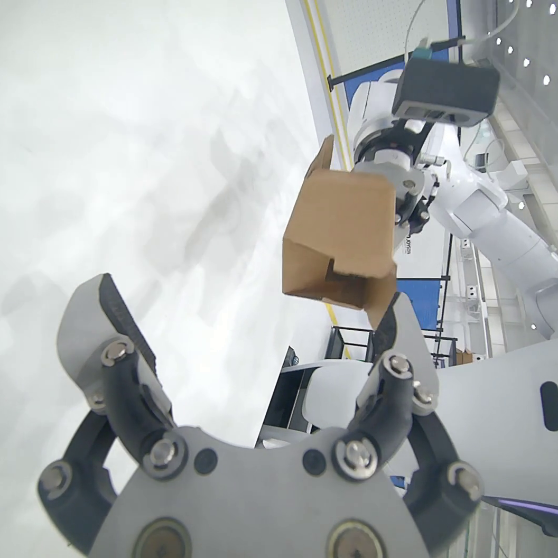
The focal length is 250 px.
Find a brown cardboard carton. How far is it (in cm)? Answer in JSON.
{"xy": [337, 239], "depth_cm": 18.2}
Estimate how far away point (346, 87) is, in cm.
250.1
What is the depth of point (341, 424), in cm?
53.3
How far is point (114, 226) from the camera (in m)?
0.20
